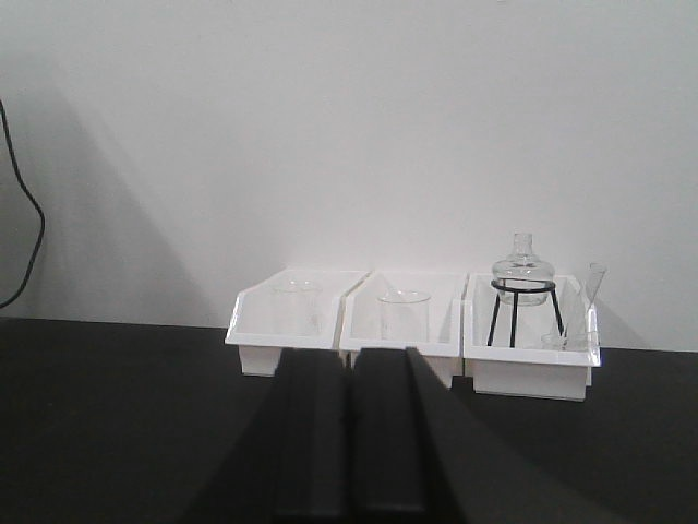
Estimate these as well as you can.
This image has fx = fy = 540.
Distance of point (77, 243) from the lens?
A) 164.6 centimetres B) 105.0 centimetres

B

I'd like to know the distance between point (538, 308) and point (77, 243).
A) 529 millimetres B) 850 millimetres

B

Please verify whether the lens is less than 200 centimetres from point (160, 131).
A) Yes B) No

A

